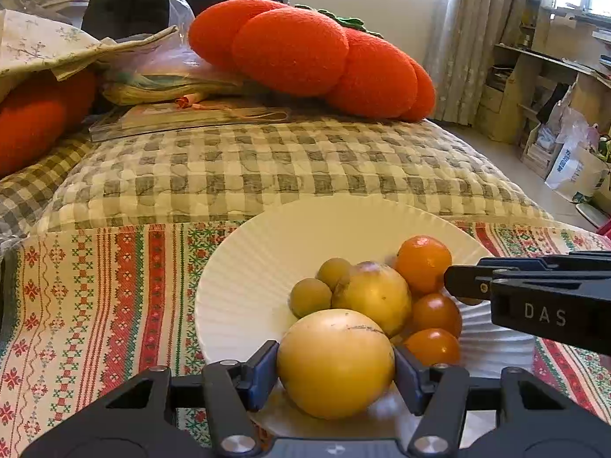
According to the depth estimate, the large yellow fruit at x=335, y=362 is 0.12 m from the camera.
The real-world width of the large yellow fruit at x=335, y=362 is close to 0.05 m.
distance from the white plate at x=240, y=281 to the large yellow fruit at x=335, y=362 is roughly 0.11 m
